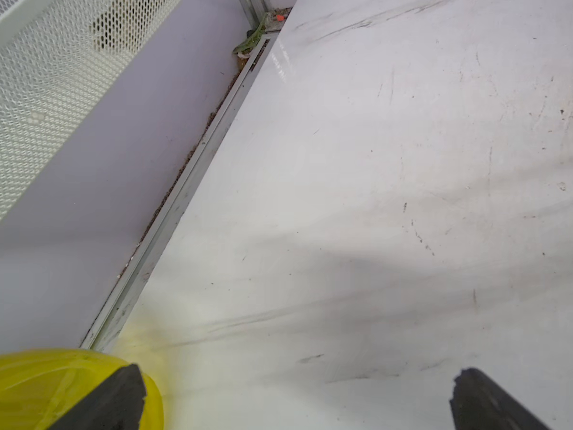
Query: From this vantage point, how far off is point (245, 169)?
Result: 0.325 m
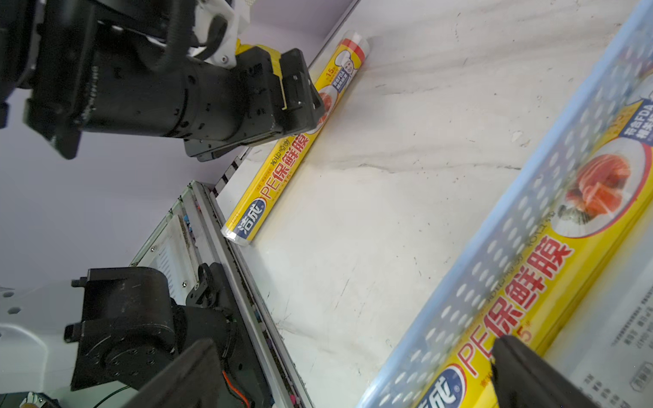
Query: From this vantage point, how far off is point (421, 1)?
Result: 0.374 m
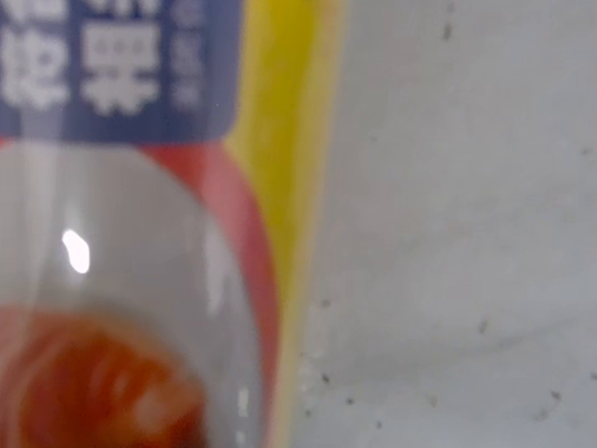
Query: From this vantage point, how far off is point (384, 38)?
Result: 0.078 m
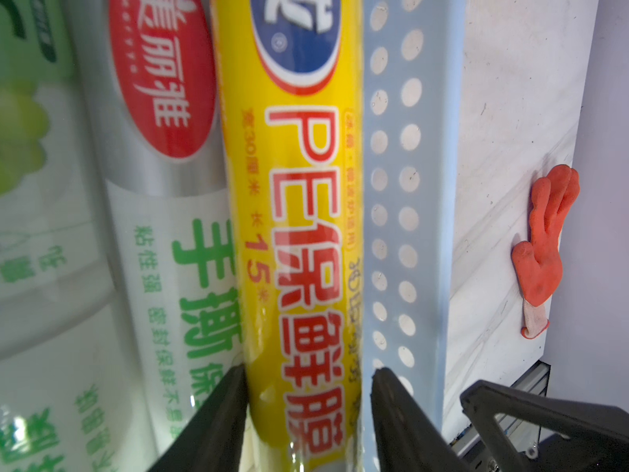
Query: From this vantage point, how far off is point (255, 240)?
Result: 0.066 m
